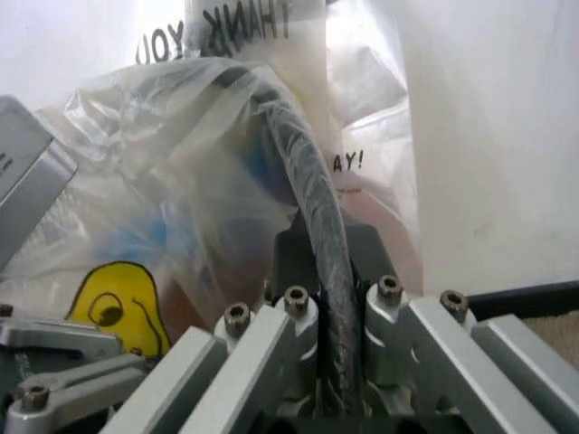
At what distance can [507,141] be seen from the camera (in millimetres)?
410

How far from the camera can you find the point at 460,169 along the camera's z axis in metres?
0.429

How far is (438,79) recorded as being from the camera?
15.06 inches

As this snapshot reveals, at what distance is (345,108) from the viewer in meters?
0.308

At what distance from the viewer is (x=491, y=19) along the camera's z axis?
352mm

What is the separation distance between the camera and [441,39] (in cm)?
36.4

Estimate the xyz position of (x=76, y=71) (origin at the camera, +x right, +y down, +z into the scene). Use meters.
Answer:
(-0.296, -0.156, 0.404)

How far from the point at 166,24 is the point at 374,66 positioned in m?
0.241

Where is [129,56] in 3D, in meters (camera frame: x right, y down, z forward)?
(-0.207, -0.161, 0.380)

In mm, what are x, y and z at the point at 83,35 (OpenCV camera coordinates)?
(-272, -184, 385)

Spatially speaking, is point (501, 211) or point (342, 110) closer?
point (342, 110)

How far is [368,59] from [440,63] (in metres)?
0.146

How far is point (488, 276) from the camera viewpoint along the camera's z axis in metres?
0.500

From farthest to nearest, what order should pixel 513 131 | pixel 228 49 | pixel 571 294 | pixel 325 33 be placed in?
pixel 571 294 > pixel 513 131 > pixel 228 49 > pixel 325 33

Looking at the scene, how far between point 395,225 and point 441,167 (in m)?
0.182

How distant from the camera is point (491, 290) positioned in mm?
513

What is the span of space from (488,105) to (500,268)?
225 mm

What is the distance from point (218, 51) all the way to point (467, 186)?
0.383m

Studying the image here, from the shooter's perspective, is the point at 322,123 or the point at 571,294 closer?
the point at 322,123

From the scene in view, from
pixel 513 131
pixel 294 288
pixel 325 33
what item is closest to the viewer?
pixel 294 288

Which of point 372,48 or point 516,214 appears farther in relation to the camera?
point 516,214

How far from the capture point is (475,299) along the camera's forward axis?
1.691ft

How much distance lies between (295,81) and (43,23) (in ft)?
1.138
